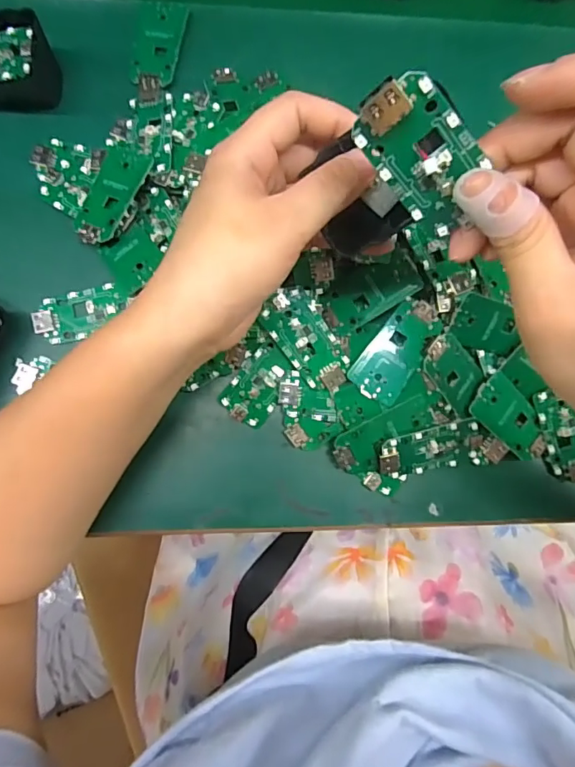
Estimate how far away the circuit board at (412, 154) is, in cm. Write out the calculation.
Edges: (378, 86), (462, 223)
Actual span ≈ 5.5 cm
Span in pixels = sqrt((462 - 378)^2 + (223 - 86)^2) = 161 px
Focal length ≈ 490 px
Depth = focal length * actual span / span in pixels = 490 * 5.5 / 161 = 16.7 cm
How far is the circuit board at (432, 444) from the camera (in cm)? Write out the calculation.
Edges: (378, 464), (485, 434)
Actual span ≈ 6.8 cm
Span in pixels = sqrt((485 - 378)^2 + (464 - 434)^2) = 111 px
Depth = focal length * actual span / span in pixels = 490 * 6.8 / 111 = 30.0 cm
